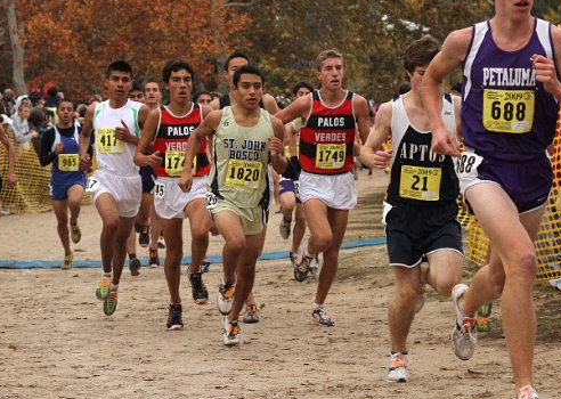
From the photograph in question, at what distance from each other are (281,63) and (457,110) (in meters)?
32.0

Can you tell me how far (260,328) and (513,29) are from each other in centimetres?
494

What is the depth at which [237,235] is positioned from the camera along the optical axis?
907 cm

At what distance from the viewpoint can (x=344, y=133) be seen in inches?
424

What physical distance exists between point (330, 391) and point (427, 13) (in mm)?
36725

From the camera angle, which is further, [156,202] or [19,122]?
[19,122]

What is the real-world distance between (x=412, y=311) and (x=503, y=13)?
2275mm

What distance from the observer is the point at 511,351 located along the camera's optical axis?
18.8 ft

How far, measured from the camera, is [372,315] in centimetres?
1090

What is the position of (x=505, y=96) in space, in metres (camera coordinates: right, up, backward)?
(1.08, 0.50, -5.98)

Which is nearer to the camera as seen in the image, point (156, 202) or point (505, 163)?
point (505, 163)

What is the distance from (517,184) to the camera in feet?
19.9

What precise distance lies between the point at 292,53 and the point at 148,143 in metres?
29.5

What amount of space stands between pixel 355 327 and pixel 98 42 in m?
26.0

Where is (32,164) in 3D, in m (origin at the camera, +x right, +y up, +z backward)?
(-4.95, 0.69, -24.98)

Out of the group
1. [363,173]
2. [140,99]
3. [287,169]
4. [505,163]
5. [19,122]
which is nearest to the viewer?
[505,163]

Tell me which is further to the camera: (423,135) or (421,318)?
(421,318)

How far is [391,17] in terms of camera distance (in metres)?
40.6

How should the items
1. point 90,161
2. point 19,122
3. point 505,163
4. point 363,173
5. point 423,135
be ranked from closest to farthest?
point 505,163 → point 423,135 → point 90,161 → point 19,122 → point 363,173

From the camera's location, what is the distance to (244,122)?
9.47 m

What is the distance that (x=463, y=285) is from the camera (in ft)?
23.8

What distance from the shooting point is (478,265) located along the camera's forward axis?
493 inches

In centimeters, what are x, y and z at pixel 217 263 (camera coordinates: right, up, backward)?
(-79, -80, -1558)
